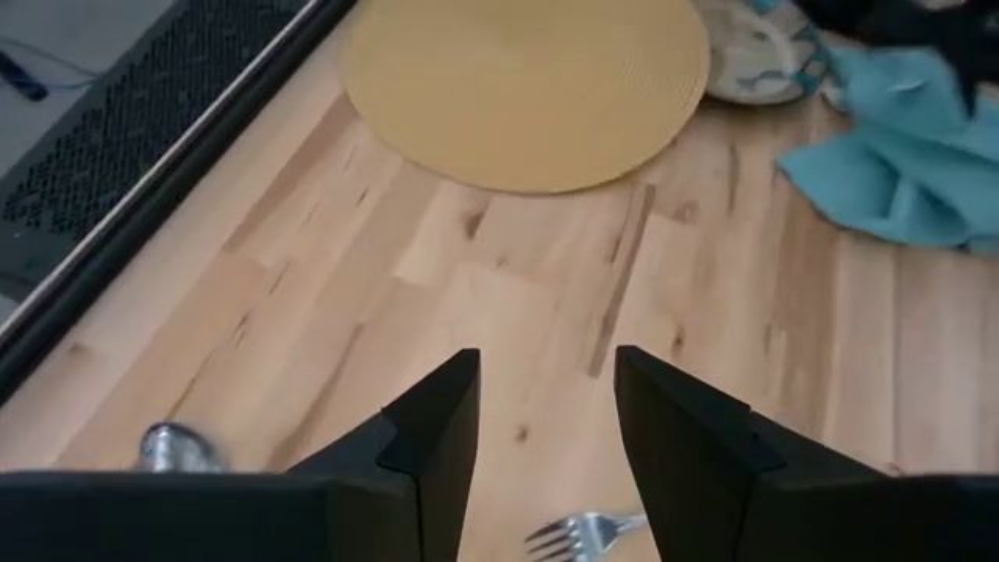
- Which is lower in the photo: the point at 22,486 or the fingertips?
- The point at 22,486.
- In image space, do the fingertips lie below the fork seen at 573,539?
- No.
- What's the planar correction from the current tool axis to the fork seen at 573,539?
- Right 3.4 centimetres, down 20.8 centimetres.
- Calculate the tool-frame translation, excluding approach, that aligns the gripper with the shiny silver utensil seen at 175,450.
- Left 21.0 centimetres, down 14.2 centimetres.
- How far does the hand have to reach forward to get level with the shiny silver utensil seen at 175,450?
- 15.4 centimetres.
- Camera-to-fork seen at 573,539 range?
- 32.3 centimetres.
